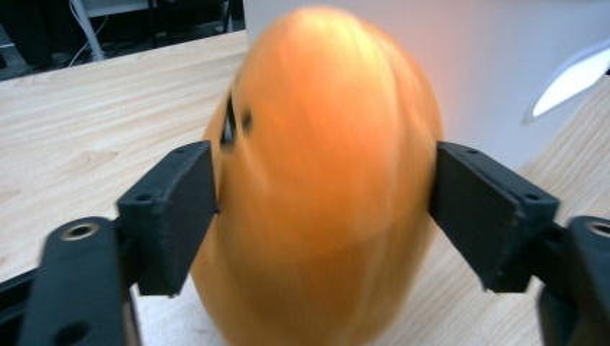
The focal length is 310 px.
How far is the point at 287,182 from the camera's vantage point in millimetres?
88

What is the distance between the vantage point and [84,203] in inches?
8.55

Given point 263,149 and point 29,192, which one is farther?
point 29,192

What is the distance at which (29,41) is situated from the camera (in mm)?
1637

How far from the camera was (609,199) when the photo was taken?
24.7cm

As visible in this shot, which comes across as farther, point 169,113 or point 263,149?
point 169,113

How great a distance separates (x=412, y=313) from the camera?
0.175 meters

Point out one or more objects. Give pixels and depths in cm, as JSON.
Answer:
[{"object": "orange fruit", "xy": [324, 179], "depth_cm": 8.5}, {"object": "white bin", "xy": [520, 65], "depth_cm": 13.4}]

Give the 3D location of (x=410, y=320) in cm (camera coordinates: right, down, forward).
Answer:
(5.8, 8.1, 17.2)

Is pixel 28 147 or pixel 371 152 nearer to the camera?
pixel 371 152

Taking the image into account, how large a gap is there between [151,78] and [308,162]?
325mm

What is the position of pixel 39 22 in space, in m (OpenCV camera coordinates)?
(-1.386, -0.786, 1.619)

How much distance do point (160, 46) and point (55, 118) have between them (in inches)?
72.64

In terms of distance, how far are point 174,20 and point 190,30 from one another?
12.6 cm

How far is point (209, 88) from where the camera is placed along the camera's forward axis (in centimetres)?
33.4

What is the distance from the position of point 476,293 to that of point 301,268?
0.148 metres

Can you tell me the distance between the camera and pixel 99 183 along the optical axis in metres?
0.231

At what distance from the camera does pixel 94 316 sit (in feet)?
0.156
